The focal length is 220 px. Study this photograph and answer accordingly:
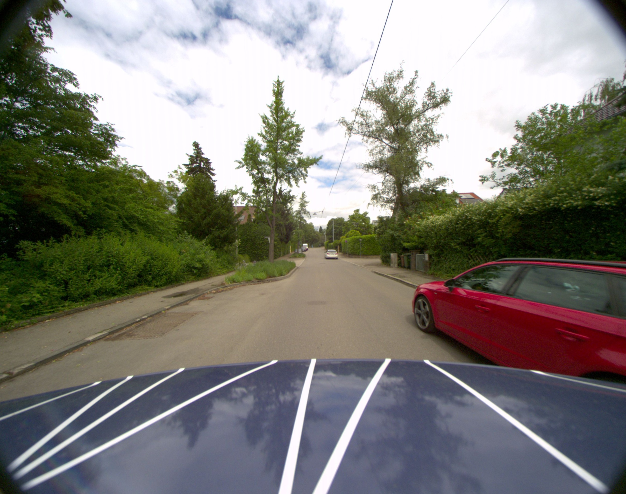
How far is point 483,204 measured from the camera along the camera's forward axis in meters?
8.29

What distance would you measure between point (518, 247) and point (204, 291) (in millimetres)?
11160

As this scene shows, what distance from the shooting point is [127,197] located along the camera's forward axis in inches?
458

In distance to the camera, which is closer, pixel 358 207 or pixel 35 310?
pixel 35 310

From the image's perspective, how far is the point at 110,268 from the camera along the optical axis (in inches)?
261

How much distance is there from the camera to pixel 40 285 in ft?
17.4

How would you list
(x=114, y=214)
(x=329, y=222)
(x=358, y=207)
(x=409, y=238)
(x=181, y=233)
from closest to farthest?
(x=114, y=214) < (x=181, y=233) < (x=409, y=238) < (x=358, y=207) < (x=329, y=222)

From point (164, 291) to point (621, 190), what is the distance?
1290 cm

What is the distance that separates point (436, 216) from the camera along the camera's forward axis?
1155 cm

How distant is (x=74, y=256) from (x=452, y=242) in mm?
13246

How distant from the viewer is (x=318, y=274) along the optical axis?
1436cm

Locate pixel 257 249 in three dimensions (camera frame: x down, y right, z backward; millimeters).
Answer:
(-24, -8321, -32305)

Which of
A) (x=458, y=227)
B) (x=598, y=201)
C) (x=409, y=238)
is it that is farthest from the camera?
(x=409, y=238)

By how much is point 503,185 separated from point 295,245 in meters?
63.6

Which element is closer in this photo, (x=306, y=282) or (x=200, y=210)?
(x=306, y=282)

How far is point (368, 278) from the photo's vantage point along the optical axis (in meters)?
11.6

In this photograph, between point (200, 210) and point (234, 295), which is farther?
point (200, 210)

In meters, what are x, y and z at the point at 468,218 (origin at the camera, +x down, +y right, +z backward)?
(-1.20, 6.05, -8.60)

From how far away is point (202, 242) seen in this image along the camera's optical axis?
1443 centimetres

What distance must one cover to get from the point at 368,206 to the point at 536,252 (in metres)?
14.4

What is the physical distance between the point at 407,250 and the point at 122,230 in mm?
18015

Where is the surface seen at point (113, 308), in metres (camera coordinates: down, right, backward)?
(1.70, -5.79, -6.33)

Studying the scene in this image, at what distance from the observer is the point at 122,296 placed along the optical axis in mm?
6938
